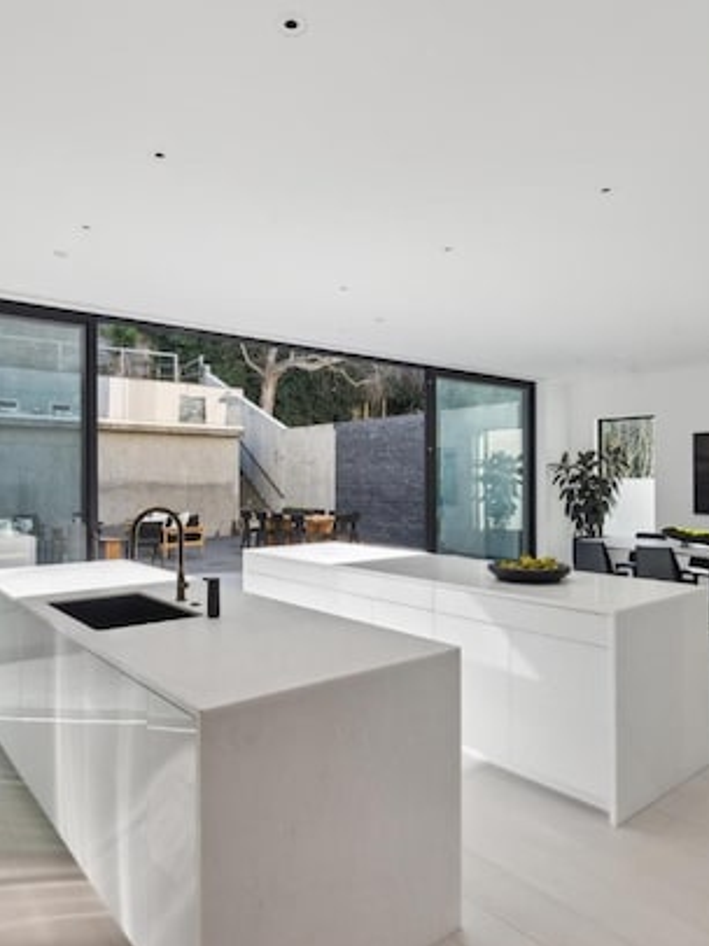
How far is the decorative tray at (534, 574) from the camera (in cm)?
316.4
